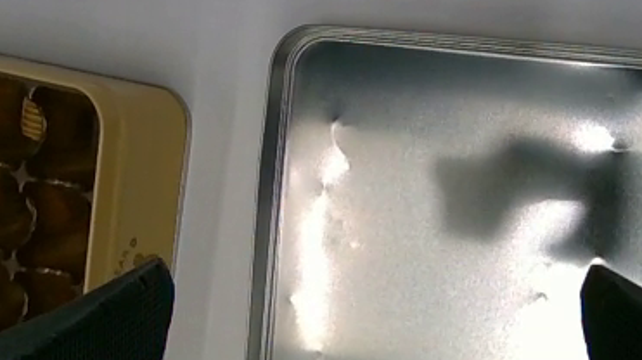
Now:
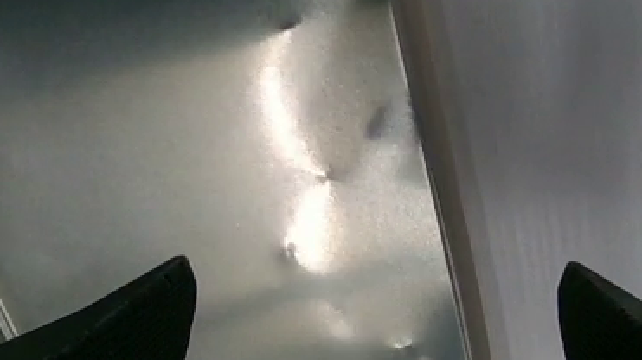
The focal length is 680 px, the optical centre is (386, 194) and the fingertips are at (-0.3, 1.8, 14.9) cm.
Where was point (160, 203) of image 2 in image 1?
[456, 233]
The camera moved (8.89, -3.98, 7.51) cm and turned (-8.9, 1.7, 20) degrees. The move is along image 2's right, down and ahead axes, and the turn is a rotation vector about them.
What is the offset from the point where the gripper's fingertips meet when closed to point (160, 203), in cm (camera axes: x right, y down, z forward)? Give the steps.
In image 1: (456, 233)
Lens distortion: small
Without the rotation = (456, 233) rotated by (8.9, -1.7, -20) degrees = (427, 106)
Disparity in x = 427 - 160 = 267 px
Pixels from centre = 427 - 386 = 41 px
Depth = (focal length * move right - pixels from centre * move ahead) / disparity = (680 * 8.89 - 41 * 7.51) / 267 = (6045.2 - 307.91) / 267 = 5737.29 / 267 = 21.5 cm
Right of the camera = (x - centre x) * depth / focal length = (160 - 386) * 21.5 / 680 = -7.1 cm
Down from the camera = (y - centre y) * depth / focal length = (203 - 194) * 21.5 / 680 = 0.3 cm
From the fingertips = (right, down, depth) - fingertips = (-7.1, 0.3, 21.5) - (-0.3, 1.8, 14.9) = (-6.8, -1.5, 6.6) cm
Is that point where the fingertips would close? no
